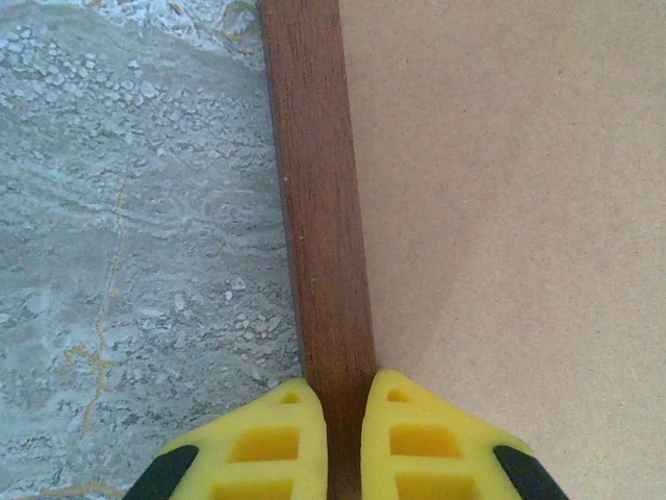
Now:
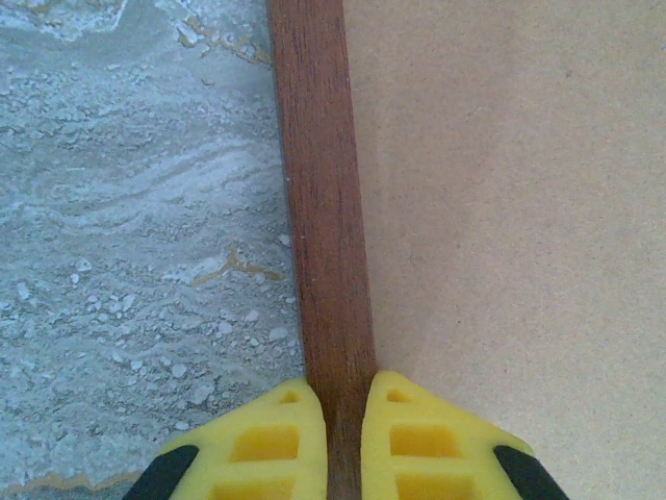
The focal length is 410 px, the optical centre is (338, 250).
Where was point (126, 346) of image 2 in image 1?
[266, 365]
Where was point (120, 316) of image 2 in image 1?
[265, 335]
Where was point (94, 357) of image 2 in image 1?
[235, 373]
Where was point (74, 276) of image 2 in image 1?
[228, 293]
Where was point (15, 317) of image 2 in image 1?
[168, 326]
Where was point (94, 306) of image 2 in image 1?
[242, 324]
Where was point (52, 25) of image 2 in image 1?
[244, 54]
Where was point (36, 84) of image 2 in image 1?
[221, 107]
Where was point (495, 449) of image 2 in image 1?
on the gripper
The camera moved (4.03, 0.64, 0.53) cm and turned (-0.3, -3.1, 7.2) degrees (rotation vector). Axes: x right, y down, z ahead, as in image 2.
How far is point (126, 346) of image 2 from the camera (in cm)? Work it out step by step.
In image 1: (266, 365)
Lens distortion: small
Without the rotation = (266, 365) rotated by (0.3, 3.1, -7.2) degrees = (303, 369)
Shift in x = 303 − 126 = 177 px
Pixels from centre = 303 − 338 = -35 px
Depth = (focal length × move right − pixels from centre × move ahead) / shift = (410 × 4.03 − (-35) × 0.53) / 177 = (1652.3 − (-18.55)) / 177 = 1670.85 / 177 = 9.4 cm
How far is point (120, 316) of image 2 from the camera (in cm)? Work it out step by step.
In image 1: (265, 335)
Lens distortion: small
Without the rotation = (265, 335) rotated by (0.3, 3.1, -7.2) degrees = (299, 339)
Shift in x = 299 − 120 = 179 px
Pixels from centre = 299 − 338 = -39 px
Depth = (focal length × move right − pixels from centre × move ahead) / shift = (410 × 4.03 − (-39) × 0.53) / 179 = (1652.3 − (-20.67)) / 179 = 1672.97 / 179 = 9.3 cm
